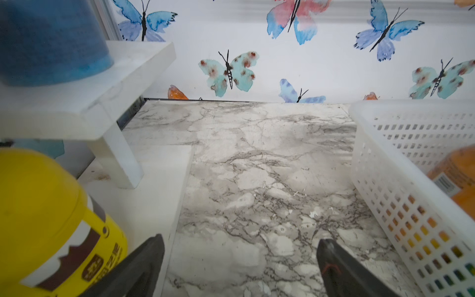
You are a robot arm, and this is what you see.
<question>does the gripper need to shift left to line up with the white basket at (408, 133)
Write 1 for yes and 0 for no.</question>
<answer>0</answer>
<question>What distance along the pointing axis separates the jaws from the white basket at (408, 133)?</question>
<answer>0.162 m</answer>
